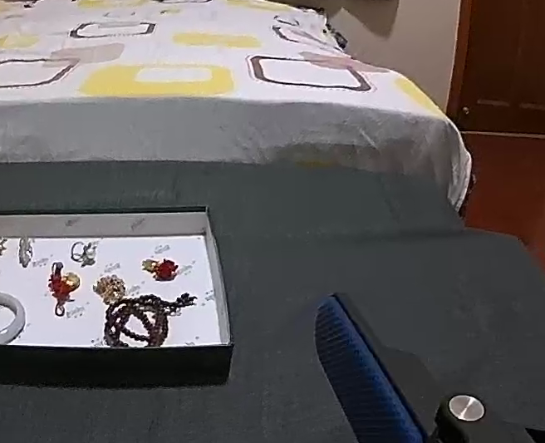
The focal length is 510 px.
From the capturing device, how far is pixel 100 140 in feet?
2.464

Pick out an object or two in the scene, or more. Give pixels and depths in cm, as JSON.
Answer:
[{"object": "jewelry", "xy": [140, 319], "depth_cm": 43.5}]

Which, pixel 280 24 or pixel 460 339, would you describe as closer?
pixel 460 339

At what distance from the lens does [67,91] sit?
77.1cm

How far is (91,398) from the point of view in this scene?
14.05 inches

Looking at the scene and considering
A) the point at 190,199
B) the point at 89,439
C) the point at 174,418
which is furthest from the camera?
the point at 190,199

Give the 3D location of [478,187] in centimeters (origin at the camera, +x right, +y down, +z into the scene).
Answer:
(86.2, -11.9, 199.1)

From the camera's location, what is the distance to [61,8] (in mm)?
1652

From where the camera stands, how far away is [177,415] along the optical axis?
357 mm

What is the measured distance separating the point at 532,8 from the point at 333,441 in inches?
101.27

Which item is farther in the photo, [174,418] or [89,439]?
[174,418]

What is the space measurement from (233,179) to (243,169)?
0.040 meters

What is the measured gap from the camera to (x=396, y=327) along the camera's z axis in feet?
1.508

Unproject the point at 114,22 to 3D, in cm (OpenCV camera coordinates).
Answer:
(-45.8, -60.0, 139.1)

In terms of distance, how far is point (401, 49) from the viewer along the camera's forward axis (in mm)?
2239

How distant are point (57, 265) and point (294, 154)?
17.08 inches

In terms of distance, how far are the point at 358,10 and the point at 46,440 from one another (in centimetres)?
215.9

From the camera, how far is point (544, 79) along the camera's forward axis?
242.2 centimetres
